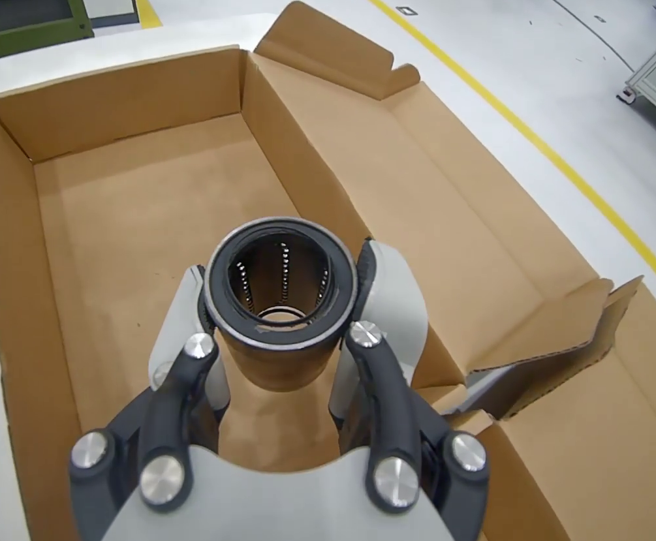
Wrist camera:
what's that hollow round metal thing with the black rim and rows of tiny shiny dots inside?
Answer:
a linear ball bearing
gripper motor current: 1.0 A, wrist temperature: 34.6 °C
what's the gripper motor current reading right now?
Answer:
the gripper motor current is 1.0 A.
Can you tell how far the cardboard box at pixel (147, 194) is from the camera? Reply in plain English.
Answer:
I'd say 25.2 cm.
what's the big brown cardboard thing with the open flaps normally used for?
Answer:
packing and shipping stuff
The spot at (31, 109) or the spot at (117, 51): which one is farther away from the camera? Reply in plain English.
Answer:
The spot at (117, 51), by depth.
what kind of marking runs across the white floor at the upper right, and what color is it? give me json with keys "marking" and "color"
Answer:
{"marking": "straight line", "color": "yellow"}
